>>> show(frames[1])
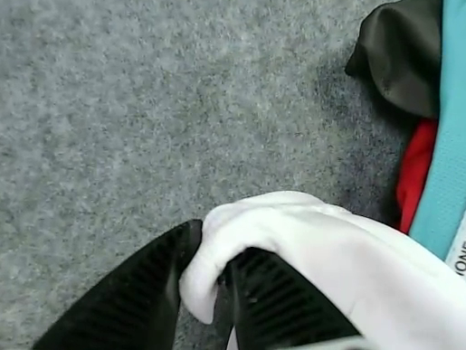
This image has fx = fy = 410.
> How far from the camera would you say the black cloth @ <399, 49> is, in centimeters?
16.8 centimetres
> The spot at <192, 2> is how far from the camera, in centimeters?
17.5 centimetres
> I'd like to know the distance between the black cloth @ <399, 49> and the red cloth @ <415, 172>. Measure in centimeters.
5.0 centimetres
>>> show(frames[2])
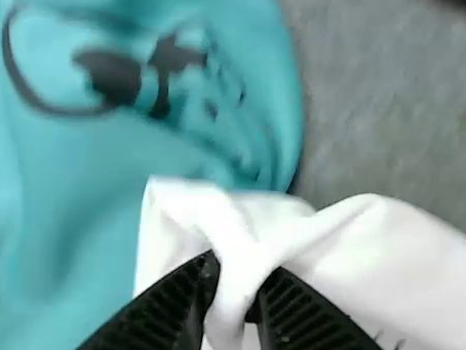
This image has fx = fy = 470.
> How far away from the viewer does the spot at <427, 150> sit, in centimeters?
24.0 centimetres
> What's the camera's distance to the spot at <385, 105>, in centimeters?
24.4 centimetres
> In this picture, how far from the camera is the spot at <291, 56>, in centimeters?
23.8 centimetres
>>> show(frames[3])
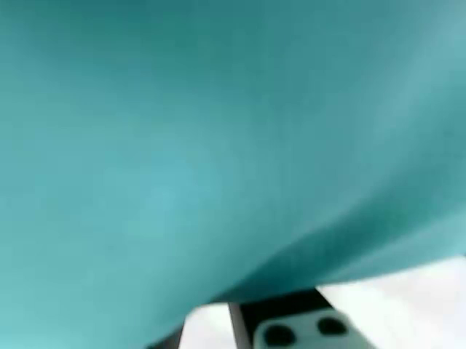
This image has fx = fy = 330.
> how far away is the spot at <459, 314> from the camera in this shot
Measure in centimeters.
13.4 centimetres
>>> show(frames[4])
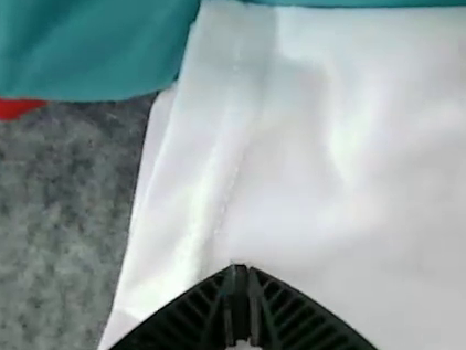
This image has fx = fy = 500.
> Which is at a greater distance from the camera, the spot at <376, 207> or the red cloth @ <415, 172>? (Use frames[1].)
the spot at <376, 207>
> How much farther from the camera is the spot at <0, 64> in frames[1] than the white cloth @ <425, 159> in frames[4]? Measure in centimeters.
3.6 centimetres
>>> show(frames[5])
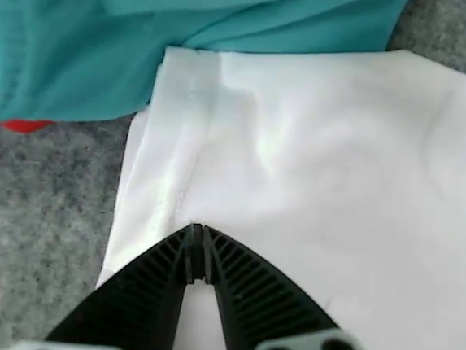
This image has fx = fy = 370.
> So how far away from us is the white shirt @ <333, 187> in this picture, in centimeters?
13.1 centimetres
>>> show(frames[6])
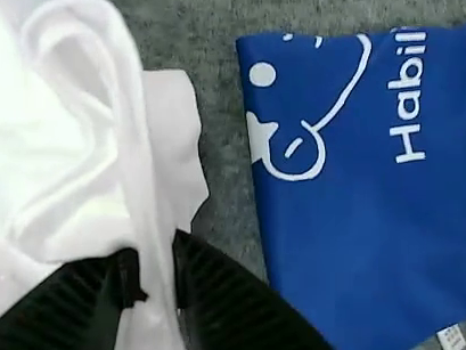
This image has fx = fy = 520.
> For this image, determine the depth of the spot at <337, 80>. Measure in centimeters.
23.1 centimetres
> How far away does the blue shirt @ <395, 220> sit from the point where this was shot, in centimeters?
24.1 centimetres
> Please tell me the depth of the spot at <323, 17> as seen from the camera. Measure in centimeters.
25.8 centimetres
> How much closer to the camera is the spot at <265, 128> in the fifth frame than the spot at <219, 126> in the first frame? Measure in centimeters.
4.8 centimetres
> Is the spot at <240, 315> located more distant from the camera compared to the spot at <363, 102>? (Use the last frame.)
nope
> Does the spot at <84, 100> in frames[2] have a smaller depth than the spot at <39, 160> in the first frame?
nope
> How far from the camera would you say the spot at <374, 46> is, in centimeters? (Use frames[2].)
25.2 centimetres
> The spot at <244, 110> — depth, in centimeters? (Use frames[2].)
22.0 centimetres
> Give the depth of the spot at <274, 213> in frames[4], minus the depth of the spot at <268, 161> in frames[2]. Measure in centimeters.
-8.8 centimetres
